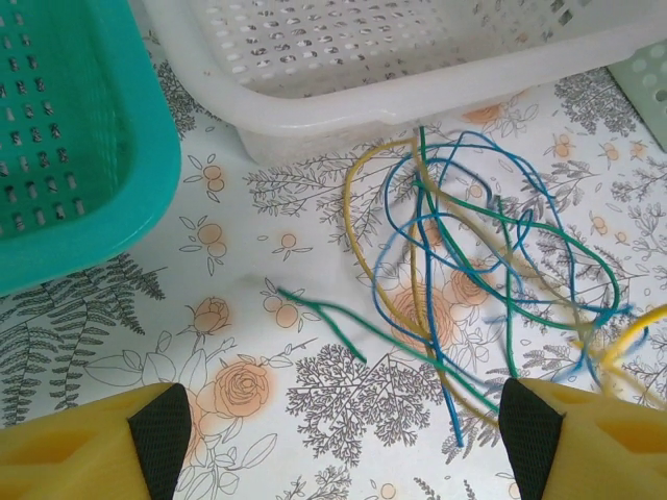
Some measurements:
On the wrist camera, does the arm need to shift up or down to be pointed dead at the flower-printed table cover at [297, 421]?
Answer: down
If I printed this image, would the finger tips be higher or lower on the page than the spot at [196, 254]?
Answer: lower
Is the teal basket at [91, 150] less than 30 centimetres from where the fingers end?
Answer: yes
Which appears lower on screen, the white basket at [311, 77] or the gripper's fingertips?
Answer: the gripper's fingertips
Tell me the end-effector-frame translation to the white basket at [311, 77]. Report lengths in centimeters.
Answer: 1.9 centimetres left, 5.8 centimetres up, 21.5 centimetres forward
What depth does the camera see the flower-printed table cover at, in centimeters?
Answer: approx. 20.3 centimetres
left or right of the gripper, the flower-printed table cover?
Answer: left
